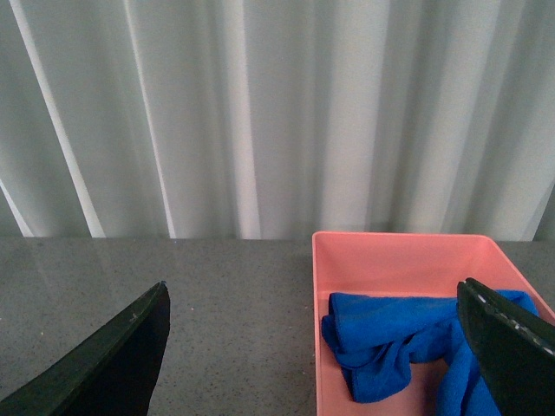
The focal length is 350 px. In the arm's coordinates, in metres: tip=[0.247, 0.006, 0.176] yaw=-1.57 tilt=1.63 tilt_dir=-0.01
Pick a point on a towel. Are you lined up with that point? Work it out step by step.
Towel: at (408, 342)
Going straight down, the gripper lands: below the picture
Gap right in the picture ≈ 0.129 m
Gap up in the picture ≈ 0.192 m
Picture right, in the arm's axes = (cos(yaw), sin(yaw)) = (cos(-1.57), sin(-1.57)) = (0.001, -1.000)
Picture up, in the arm's axes = (-sin(yaw), cos(yaw)) = (1.000, 0.001)
Move = gap right * picture right + gap up * picture up = 0.129 * (0.001, -1.000) + 0.192 * (1.000, 0.001) = (0.192, -0.129) m
Target = tip + move = (0.247, 0.006) + (0.192, -0.129) = (0.439, -0.123) m
Distance to move = sqrt(0.192^2 + (-0.129)^2) = 0.231 m
Lined up (within 0.02 m)? 0.231 >= 0.02, so no
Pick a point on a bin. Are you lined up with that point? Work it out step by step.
Bin: at (364, 251)
Going straight down, the gripper lands: below the picture
Gap right in the picture ≈ 0.112 m
Gap up in the picture ≈ 0.338 m
Picture right, in the arm's axes = (cos(yaw), sin(yaw)) = (cos(-1.57), sin(-1.57)) = (0.001, -1.000)
Picture up, in the arm's axes = (-sin(yaw), cos(yaw)) = (1.000, 0.001)
Move = gap right * picture right + gap up * picture up = 0.112 * (0.001, -1.000) + 0.338 * (1.000, 0.001) = (0.338, -0.112) m
Target = tip + move = (0.247, 0.006) + (0.338, -0.112) = (0.585, -0.106) m
Distance to move = sqrt(0.338^2 + (-0.112)^2) = 0.356 m
Lined up (within 0.02 m)? 0.356 >= 0.02, so no
